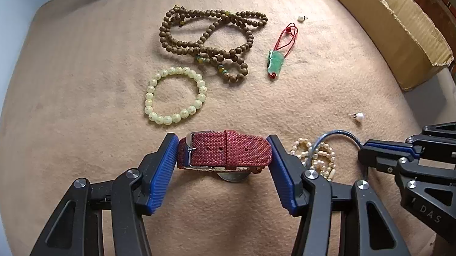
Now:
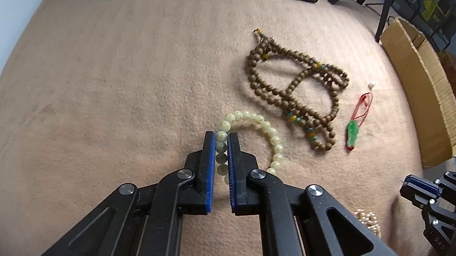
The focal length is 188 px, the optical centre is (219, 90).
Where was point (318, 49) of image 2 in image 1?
[235, 2]
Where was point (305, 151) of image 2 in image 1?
[217, 85]
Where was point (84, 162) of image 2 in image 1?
[61, 131]
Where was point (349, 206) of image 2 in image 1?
[284, 135]
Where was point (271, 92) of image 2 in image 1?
[181, 46]
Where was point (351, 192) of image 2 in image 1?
[282, 118]
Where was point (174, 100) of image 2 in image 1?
[113, 71]
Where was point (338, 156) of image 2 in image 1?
[257, 85]
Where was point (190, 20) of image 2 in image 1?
[126, 16]
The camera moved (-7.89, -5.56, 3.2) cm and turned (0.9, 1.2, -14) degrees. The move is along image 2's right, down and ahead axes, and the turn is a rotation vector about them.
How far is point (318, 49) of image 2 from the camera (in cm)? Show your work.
In image 1: (235, 2)
Lens distortion: too large to triangulate
Depth by eye ≈ 20.6 cm
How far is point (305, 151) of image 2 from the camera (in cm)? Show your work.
In image 1: (217, 85)
Lens distortion: too large to triangulate
Depth by eye ≈ 14.2 cm
